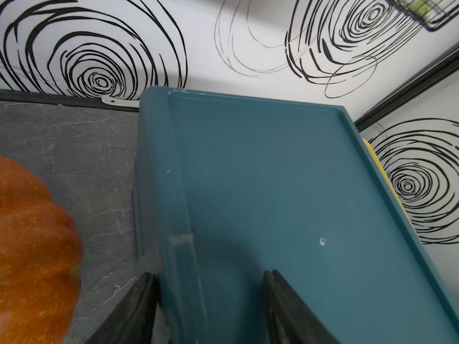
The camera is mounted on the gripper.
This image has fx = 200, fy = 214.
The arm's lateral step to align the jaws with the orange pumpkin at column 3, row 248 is 5 inches left.
